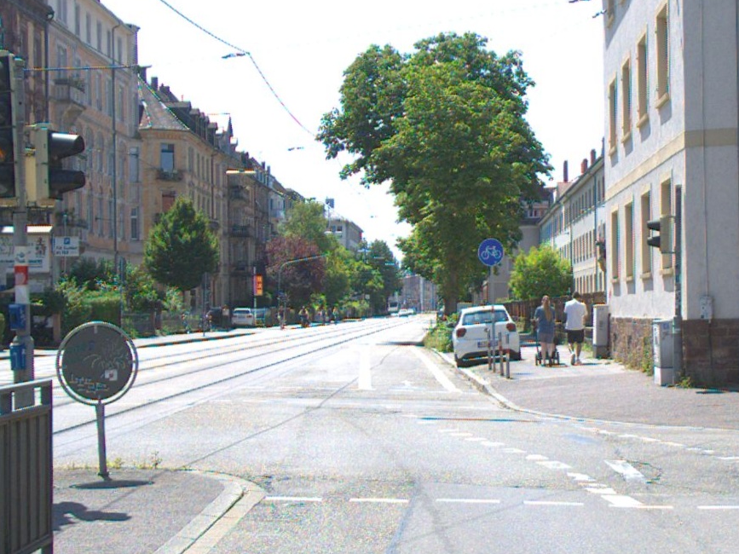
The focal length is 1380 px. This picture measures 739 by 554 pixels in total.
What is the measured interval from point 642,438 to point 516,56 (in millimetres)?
48821

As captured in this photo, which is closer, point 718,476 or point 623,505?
point 623,505

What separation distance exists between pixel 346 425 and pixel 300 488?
6.21 metres

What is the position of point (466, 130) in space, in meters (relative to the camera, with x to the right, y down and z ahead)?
(3.71, -5.31, 52.50)

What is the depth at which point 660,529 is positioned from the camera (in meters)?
9.63

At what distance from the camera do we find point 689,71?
23.1 m

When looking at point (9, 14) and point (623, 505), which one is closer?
point (623, 505)

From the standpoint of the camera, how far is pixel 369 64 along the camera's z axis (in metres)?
62.6

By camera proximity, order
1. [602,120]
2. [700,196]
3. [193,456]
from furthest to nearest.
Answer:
[602,120], [700,196], [193,456]

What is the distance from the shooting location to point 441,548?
29.2 feet

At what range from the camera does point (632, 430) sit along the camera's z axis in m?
17.7

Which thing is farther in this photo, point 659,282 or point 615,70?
point 615,70

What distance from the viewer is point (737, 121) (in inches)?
895

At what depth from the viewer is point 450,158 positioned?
170 ft

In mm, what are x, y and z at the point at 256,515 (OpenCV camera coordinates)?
(-838, 1694, 10321)

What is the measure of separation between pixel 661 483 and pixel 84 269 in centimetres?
6139

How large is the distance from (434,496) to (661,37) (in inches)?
649

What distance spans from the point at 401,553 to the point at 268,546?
0.96 m

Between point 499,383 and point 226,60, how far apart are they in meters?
8.17

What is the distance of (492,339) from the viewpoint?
35.0m

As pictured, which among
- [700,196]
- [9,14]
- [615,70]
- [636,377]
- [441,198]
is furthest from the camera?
[9,14]

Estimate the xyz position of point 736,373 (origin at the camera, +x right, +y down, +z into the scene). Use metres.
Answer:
(6.15, 1.55, 22.66)

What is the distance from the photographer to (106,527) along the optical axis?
9521 mm
